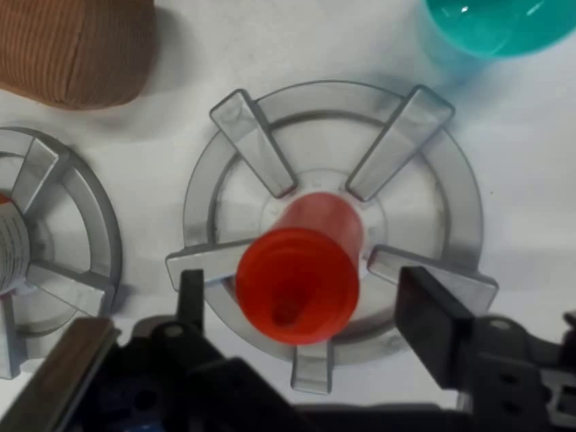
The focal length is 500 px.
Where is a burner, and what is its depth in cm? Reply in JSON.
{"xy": [300, 133], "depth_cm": 22.5}
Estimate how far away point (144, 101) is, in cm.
24.8
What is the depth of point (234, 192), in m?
0.24
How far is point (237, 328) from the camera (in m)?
0.25
